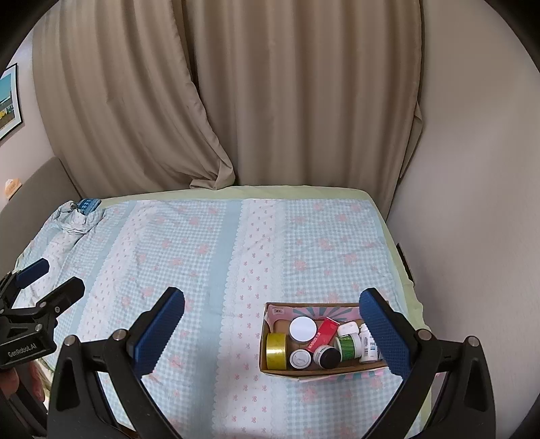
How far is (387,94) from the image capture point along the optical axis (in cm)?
58.9

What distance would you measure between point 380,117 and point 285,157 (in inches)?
18.40

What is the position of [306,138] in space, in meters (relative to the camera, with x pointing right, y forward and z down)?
(0.159, 0.837, -0.404)

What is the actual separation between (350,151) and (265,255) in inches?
24.86

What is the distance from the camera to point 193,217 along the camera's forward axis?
810 millimetres

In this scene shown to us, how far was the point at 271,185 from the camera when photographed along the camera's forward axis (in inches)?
39.77

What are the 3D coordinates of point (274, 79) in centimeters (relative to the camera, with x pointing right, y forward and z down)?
(1.6, 65.7, -59.5)

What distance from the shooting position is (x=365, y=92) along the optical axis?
2.088 ft

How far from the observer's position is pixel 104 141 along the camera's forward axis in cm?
80.6

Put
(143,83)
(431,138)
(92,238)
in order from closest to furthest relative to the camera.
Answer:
(431,138)
(143,83)
(92,238)

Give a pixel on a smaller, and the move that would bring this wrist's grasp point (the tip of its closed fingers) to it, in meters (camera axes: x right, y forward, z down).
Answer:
(299, 360), offset (0.066, 0.269, 0.257)

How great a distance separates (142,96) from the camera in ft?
2.14

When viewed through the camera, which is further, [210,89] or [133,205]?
[133,205]

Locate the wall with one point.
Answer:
(473, 203)

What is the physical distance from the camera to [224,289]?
1.936 ft

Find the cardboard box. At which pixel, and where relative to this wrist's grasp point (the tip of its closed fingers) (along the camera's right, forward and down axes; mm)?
(312, 311), offset (100, 332, 157)

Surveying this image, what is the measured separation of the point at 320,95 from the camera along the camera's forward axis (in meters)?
0.69

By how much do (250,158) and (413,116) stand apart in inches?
29.20

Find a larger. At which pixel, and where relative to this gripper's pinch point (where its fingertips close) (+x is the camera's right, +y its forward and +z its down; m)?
(303, 329), offset (0.078, 0.323, 0.202)

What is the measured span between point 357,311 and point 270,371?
0.25 m

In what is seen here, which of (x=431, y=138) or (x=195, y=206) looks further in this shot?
(x=195, y=206)
